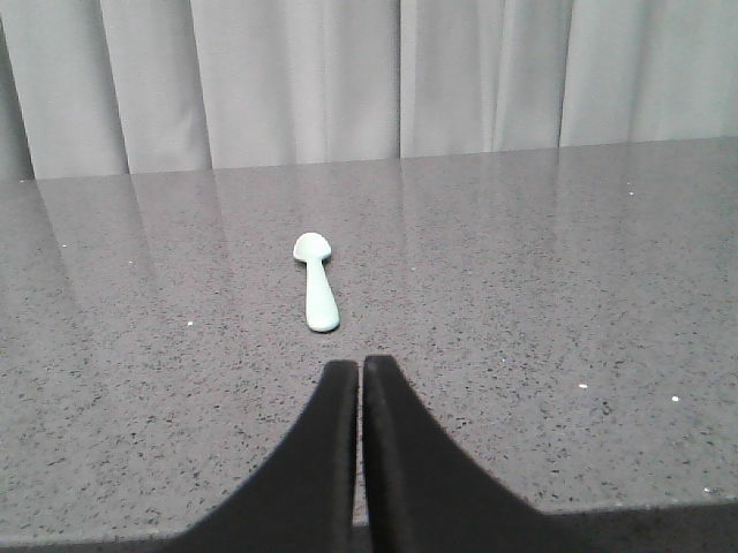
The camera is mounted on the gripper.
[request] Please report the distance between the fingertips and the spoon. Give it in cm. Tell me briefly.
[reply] Around 36.6 cm, I'd say.
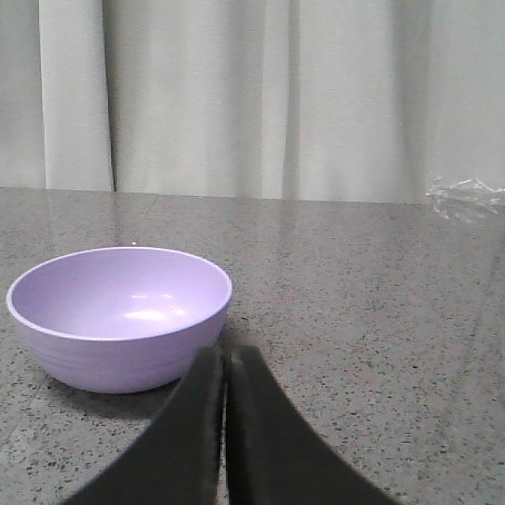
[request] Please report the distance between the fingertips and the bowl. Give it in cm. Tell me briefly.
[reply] Around 27.1 cm, I'd say.
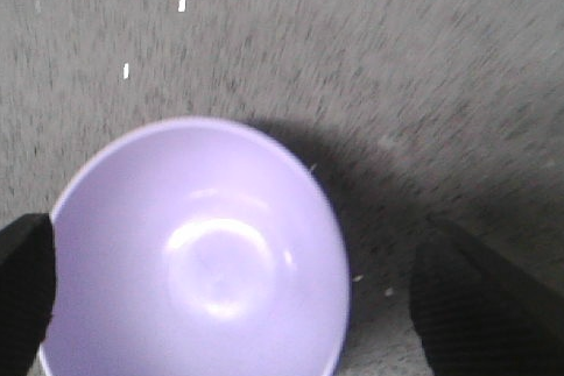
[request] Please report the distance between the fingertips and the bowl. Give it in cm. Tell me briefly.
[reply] Around 15.6 cm, I'd say.
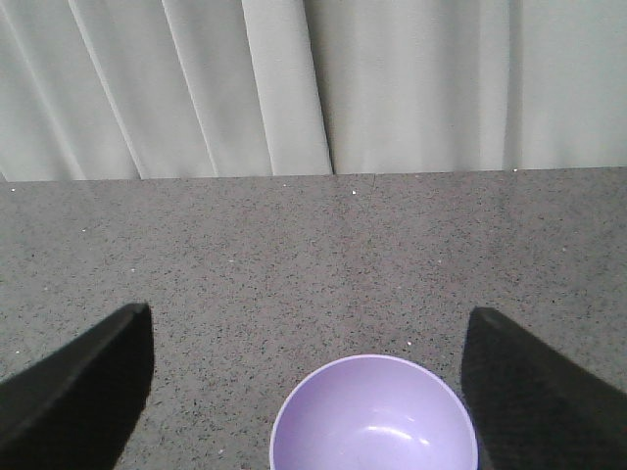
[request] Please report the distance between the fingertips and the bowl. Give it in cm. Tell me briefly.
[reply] Around 27.8 cm, I'd say.
